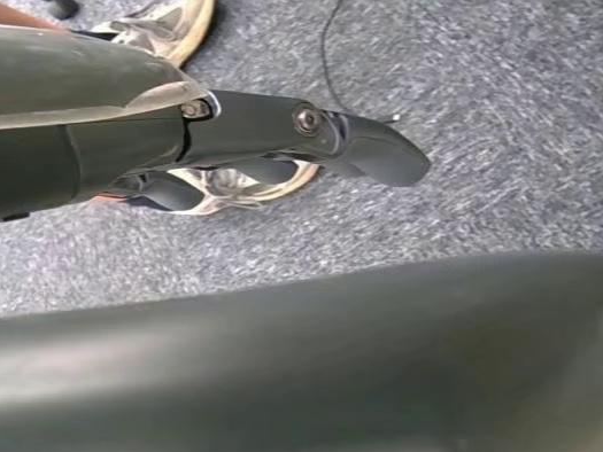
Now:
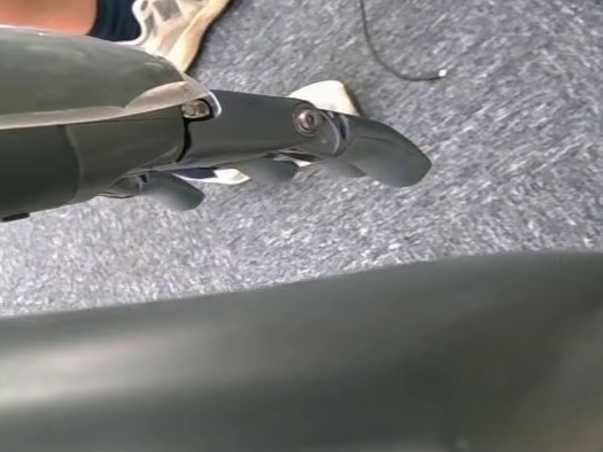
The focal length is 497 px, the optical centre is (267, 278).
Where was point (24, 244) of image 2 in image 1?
[0, 267]
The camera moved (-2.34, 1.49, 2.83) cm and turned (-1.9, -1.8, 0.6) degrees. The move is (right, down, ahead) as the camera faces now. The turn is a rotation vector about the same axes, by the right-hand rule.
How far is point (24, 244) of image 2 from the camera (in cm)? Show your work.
Match in image 1: (0, 267)
Lens distortion: small
Corrected for the turn = (0, 267) rotated by (1.9, 1.8, -0.6) degrees = (19, 253)
Shift in y = 253 - 244 = 9 px, too small to triangulate
Depth ≈ 87.1 cm
